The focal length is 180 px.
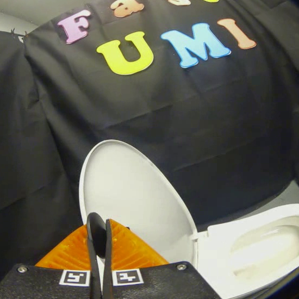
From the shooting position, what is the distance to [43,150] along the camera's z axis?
89.1cm

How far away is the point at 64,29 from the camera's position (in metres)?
0.836

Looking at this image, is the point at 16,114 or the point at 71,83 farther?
the point at 71,83

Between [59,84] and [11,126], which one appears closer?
[11,126]

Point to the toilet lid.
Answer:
[136, 198]

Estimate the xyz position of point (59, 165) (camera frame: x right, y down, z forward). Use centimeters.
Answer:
(-54.0, 11.4, 97.0)

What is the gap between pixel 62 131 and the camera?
966 mm

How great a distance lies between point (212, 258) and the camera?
1.321 ft

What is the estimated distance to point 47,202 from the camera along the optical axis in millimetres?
816

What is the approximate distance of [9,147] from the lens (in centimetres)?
68.6

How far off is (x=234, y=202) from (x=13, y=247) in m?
1.308

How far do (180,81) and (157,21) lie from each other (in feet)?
1.576

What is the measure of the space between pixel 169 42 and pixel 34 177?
1.158 meters

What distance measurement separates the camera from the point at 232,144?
0.965 meters

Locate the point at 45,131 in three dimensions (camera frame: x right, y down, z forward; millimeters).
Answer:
(-617, -126, 939)

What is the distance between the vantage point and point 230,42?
2.710ft

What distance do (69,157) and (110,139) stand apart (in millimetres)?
290
